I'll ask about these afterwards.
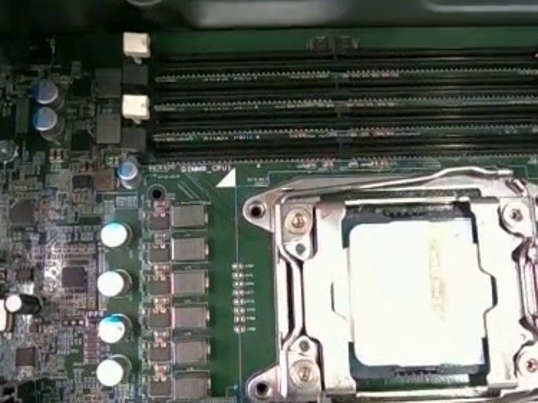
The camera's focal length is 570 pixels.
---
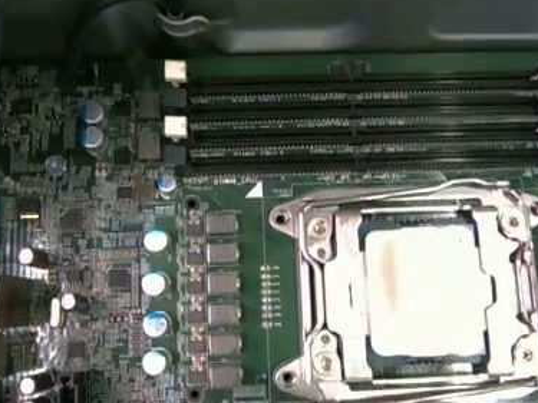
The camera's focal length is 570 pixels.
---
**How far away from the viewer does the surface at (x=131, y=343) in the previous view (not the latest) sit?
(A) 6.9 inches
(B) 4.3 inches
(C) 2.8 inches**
(A) 6.9 inches

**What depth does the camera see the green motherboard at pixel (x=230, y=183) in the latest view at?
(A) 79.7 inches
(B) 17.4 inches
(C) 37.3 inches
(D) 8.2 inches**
(D) 8.2 inches

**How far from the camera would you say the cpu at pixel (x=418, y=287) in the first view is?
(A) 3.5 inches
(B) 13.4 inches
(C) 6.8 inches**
(C) 6.8 inches

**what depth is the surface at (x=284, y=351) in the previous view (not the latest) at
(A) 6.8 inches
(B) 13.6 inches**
(A) 6.8 inches

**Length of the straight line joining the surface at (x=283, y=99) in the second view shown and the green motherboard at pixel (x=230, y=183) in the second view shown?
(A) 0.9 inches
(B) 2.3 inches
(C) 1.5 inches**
(C) 1.5 inches

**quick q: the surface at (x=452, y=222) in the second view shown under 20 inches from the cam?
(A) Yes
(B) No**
(A) Yes

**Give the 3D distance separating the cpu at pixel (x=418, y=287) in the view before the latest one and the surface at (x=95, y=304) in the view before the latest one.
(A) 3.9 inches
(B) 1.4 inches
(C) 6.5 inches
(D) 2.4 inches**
(A) 3.9 inches

